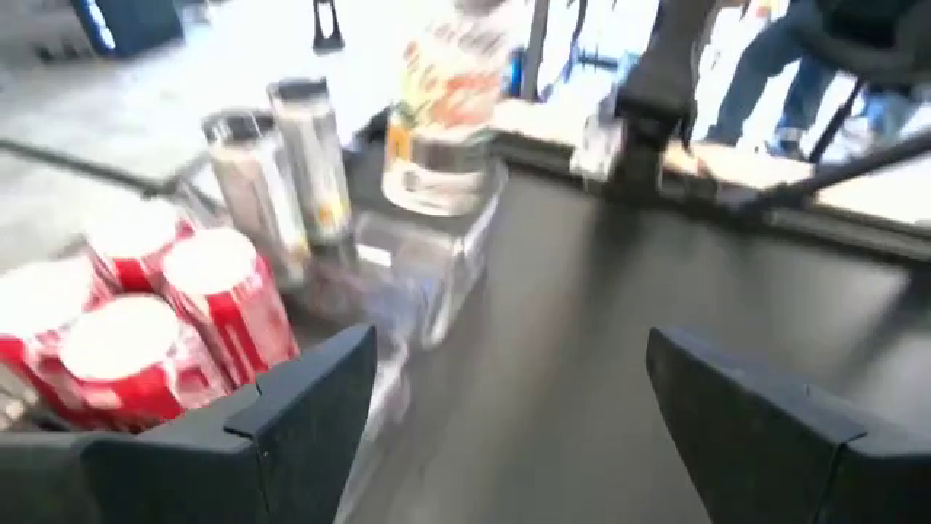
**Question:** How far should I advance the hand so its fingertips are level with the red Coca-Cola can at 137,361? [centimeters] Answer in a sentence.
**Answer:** The approach-axis offset between the TCP and the red Coca-Cola can at 137,361 is 12.2 cm.

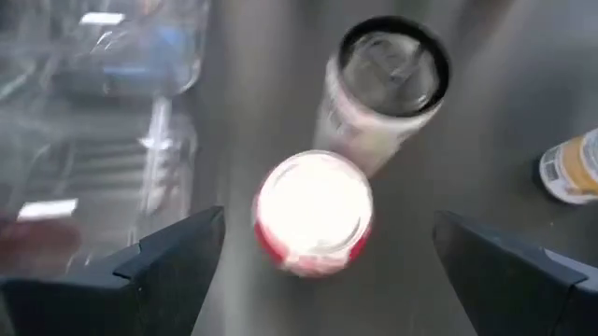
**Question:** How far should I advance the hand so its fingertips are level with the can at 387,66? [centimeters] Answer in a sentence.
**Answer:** The approach-axis offset between the TCP and the can at 387,66 is 5.4 cm.

